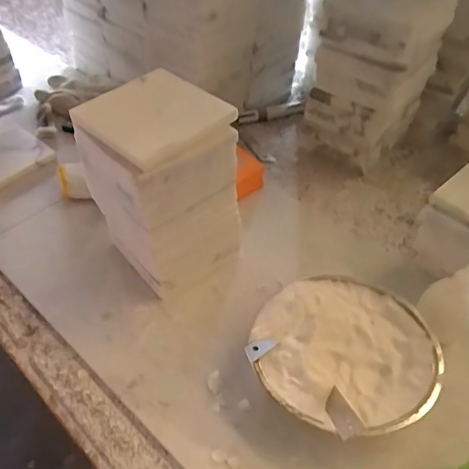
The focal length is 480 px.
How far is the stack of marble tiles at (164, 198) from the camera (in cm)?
45.2
